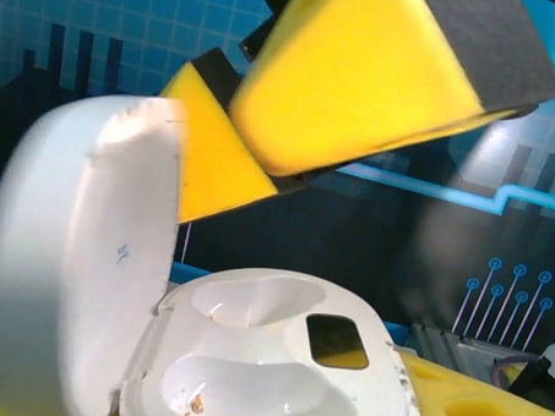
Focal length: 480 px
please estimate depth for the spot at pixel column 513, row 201 0.660 m.
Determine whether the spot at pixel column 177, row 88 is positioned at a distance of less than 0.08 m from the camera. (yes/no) No.
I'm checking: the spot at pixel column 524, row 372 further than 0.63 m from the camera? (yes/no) No.
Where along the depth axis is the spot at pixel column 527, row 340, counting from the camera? 0.720 m.
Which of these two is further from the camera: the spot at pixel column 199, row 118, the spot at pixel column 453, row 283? The spot at pixel column 453, row 283.
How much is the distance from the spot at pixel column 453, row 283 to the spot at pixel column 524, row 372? 0.306 m.
